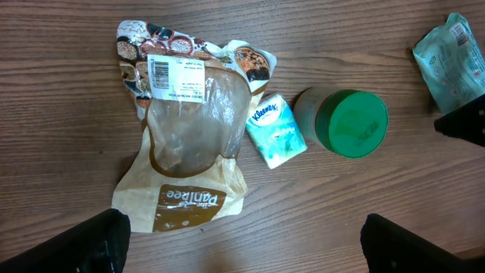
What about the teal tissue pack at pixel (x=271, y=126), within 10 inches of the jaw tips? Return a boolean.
True

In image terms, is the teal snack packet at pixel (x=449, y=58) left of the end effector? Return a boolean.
False

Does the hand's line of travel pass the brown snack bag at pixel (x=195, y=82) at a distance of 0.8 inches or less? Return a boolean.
False

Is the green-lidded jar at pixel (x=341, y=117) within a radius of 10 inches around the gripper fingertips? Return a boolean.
True

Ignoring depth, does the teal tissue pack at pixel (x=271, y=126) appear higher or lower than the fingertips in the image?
Higher

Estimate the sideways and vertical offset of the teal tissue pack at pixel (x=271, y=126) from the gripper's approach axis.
Right: 1.2 inches, down: 1.5 inches

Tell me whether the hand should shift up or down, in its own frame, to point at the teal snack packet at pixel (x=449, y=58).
Up

